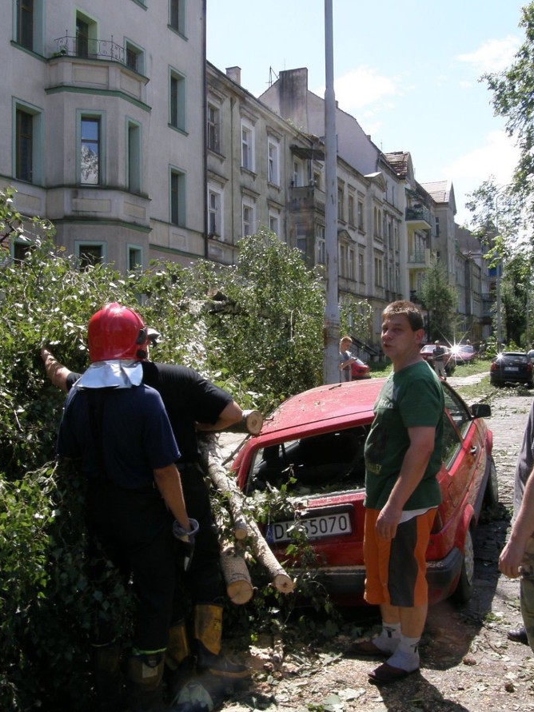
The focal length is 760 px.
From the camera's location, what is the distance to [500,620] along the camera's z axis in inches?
189

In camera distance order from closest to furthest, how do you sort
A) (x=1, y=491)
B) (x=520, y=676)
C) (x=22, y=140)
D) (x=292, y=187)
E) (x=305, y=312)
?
(x=1, y=491)
(x=520, y=676)
(x=305, y=312)
(x=22, y=140)
(x=292, y=187)

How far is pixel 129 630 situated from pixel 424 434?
1645 millimetres

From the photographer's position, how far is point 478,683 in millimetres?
3891

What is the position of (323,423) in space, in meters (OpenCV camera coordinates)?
(0.36, 0.44, 4.93)

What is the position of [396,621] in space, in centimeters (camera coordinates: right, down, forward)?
(68, 140, 405)

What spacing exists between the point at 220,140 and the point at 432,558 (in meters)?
24.7

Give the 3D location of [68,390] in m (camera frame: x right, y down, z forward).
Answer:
(-1.00, 0.17, 3.81)

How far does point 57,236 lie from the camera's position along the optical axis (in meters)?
18.6

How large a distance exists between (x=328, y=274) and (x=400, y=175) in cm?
4466

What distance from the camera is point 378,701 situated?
12.1 feet

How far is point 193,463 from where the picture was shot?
3816 mm

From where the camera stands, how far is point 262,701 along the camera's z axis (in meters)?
3.72

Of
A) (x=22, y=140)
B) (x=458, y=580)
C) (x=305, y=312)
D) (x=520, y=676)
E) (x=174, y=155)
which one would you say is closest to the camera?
(x=520, y=676)

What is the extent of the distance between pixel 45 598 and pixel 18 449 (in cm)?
85

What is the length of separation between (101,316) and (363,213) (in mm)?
44982

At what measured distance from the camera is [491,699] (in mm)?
3718

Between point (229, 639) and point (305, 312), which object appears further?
point (305, 312)

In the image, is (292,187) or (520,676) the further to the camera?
(292,187)

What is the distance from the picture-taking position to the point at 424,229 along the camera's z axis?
63390mm

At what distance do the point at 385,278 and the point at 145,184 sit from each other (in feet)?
106

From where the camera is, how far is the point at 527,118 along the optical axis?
22.9m
